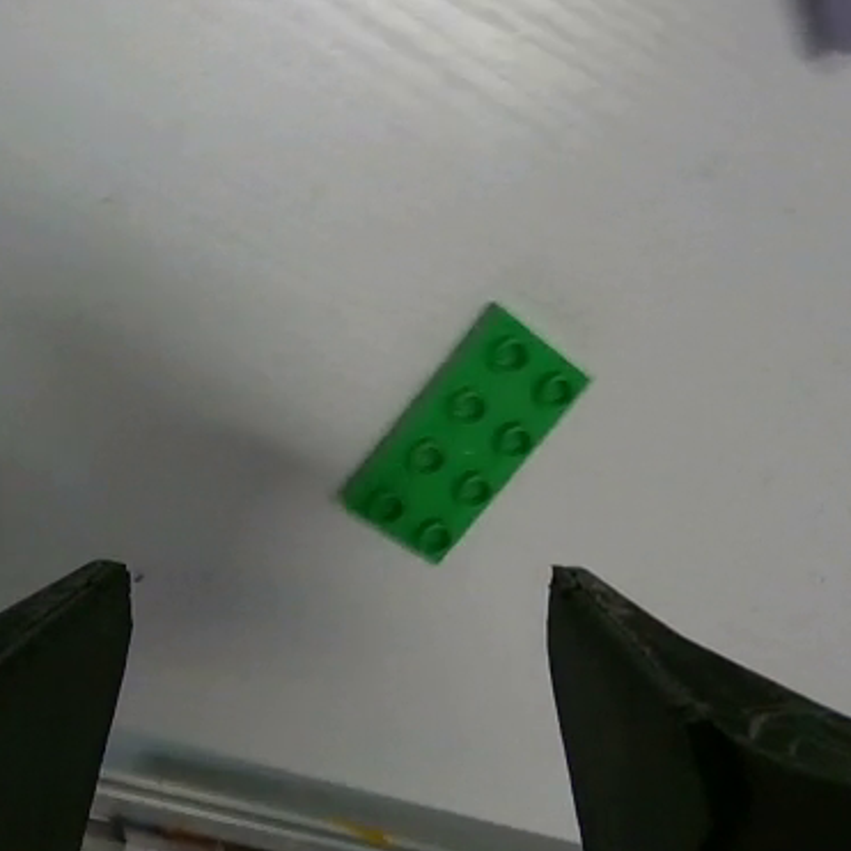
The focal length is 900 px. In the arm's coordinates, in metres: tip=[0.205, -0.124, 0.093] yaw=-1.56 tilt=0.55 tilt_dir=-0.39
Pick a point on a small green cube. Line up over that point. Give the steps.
Small green cube: at (503, 391)
Where the gripper would land: (268, 428)
Error right in the picture ~ 0.058 m
Error up in the picture ~ 0.008 m
Picture right, in the arm's axes = (cos(yaw), sin(yaw)) = (cos(-1.56), sin(-1.56)) = (0.011, -1.000)
Picture up, in the arm's axes = (-sin(yaw), cos(yaw)) = (1.000, 0.011)
Move = error right * picture right + error up * picture up = 0.058 * (0.011, -1.000) + 0.008 * (1.000, 0.011) = (0.009, -0.058) m
Target = tip + move = (0.205, -0.124) + (0.009, -0.058) = (0.214, -0.182) m
Distance to move = sqrt(0.009**2 + (-0.058)**2) = 0.059 m
Lined up already (within 0.02 m)? 0.059 >= 0.02, so no
